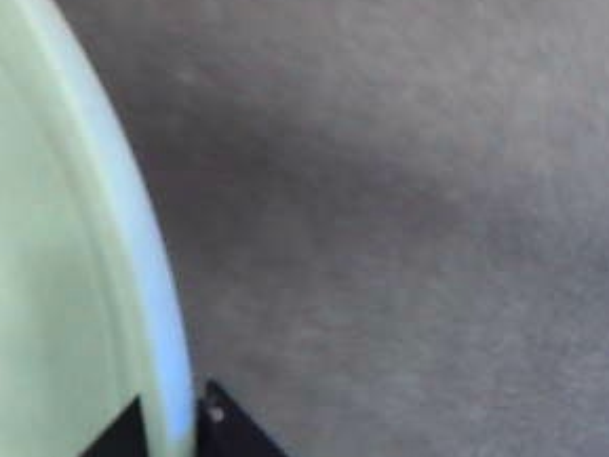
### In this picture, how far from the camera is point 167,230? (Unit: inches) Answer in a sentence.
In camera coordinates, point 167,230 has a depth of 12.7 in.

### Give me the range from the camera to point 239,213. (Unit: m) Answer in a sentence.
Measured from the camera, point 239,213 is 0.317 m away.

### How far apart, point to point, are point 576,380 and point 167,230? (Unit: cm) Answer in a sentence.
The estimated distance from point 167,230 to point 576,380 is 13.5 cm.

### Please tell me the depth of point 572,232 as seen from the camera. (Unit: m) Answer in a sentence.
From where the picture was taken, point 572,232 is about 0.290 m away.

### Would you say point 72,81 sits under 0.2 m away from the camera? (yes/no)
yes

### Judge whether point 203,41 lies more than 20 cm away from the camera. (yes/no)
yes

